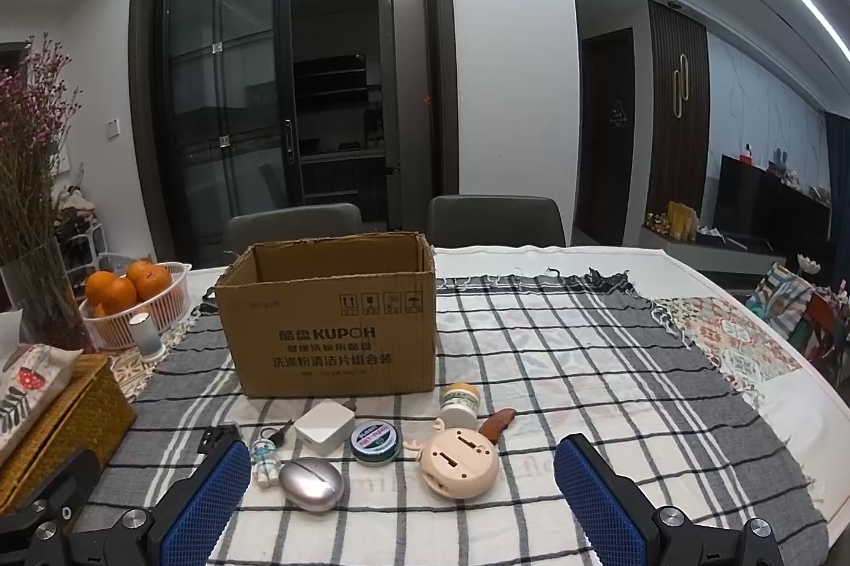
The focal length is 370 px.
If I tell a helper to swap the white charger with the cream deer-shaped toy, in which direction would they carry the cream deer-shaped toy across the image, left or right? Left
Would the astronaut keychain be left of centre in a horizontally flipped copy of this image? No
If the two objects switched spots, which would shift right in the camera's view, the cream deer-shaped toy or the astronaut keychain? The astronaut keychain
